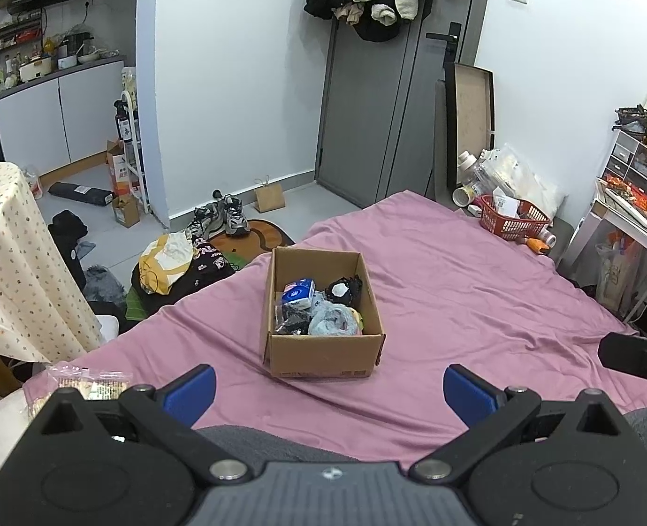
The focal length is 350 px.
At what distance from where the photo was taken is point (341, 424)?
1.403 feet

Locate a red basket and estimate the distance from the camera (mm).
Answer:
(512, 223), 836 mm

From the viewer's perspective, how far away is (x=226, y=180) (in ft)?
5.19

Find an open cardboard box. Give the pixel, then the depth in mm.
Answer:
(323, 355), 445 mm

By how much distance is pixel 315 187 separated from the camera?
6.391ft

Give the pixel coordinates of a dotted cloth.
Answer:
(1, 262)

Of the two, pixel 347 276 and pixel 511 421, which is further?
pixel 347 276

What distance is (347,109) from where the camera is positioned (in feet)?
5.38

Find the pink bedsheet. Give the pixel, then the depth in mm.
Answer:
(452, 309), 614 mm

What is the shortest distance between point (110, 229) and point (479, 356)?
1613mm

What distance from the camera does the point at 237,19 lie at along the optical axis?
1.13 m

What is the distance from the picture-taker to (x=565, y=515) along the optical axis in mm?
36

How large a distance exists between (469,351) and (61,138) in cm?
249.4

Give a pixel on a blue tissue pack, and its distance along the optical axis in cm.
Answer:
(297, 293), 56.4 cm

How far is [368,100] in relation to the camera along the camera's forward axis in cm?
152.7

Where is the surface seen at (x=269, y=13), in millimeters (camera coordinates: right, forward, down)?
(-235, 1208, -1075)

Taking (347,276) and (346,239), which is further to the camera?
(346,239)

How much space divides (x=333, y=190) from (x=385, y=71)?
737 mm

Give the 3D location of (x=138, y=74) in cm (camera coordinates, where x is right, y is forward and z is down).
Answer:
(-76.4, 114.1, -78.8)

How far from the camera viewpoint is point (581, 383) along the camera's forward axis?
1.557 ft

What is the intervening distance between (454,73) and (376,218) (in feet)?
1.72

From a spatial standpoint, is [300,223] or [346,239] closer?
[346,239]
